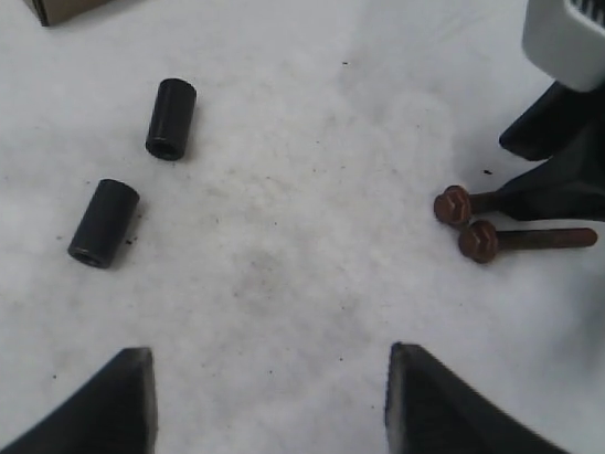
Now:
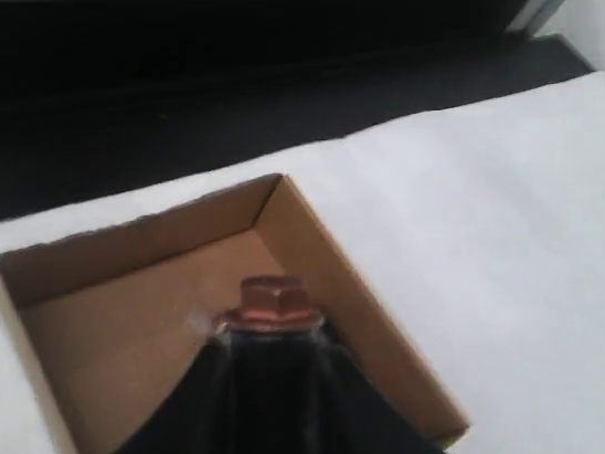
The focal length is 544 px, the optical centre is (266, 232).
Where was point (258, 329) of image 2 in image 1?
moved
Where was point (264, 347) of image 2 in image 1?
moved
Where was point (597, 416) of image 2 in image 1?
out of view
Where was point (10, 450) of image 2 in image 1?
out of view
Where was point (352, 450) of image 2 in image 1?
on the gripper
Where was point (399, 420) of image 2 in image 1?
on the gripper
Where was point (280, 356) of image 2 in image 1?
moved
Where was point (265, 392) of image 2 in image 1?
moved
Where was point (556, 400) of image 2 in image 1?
out of view
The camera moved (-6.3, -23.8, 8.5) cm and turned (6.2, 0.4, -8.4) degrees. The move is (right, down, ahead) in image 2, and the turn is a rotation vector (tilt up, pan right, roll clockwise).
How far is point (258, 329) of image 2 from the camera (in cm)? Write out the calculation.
Match in image 1: it moved, so can't triangulate
Estimated depth ≈ 10.4 cm
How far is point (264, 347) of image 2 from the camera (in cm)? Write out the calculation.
Match in image 1: it moved, so can't triangulate
Estimated depth ≈ 10.2 cm
